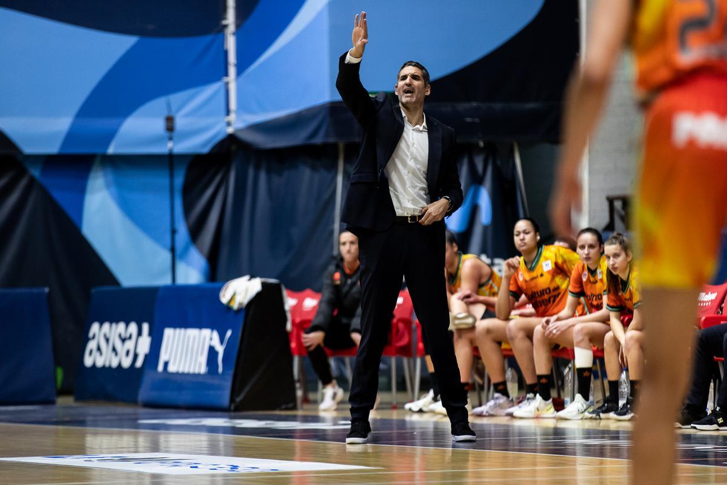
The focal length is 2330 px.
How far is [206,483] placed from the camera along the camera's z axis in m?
8.15

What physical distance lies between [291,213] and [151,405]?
6.96 m

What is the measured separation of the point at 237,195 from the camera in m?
27.9

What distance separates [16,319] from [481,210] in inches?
249

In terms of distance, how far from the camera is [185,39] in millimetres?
27937

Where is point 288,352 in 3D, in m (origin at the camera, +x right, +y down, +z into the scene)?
(-0.64, 0.93, 19.72)

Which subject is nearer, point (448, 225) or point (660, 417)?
point (660, 417)

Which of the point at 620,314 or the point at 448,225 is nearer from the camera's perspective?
the point at 620,314

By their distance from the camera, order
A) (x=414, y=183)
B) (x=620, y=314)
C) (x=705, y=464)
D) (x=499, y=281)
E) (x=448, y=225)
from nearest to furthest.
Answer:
1. (x=705, y=464)
2. (x=414, y=183)
3. (x=620, y=314)
4. (x=499, y=281)
5. (x=448, y=225)

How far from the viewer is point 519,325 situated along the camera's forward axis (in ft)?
58.3

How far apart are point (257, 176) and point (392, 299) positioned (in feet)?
51.6

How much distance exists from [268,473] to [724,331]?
5712 mm

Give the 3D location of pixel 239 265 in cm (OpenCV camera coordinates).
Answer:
(-148, 28, 2766)

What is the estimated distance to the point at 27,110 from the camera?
1062 inches

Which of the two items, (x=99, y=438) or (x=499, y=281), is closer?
(x=99, y=438)

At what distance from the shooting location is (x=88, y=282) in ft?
90.3

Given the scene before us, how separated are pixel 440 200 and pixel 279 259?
601 inches

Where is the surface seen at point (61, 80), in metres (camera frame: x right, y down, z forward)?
(-3.52, -1.89, 27.19)

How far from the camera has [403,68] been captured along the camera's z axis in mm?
12437

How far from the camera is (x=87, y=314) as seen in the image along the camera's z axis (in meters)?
25.2

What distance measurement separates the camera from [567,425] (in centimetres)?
1497

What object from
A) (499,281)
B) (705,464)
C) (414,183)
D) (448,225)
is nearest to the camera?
(705,464)

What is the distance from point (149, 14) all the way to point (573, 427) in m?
14.4
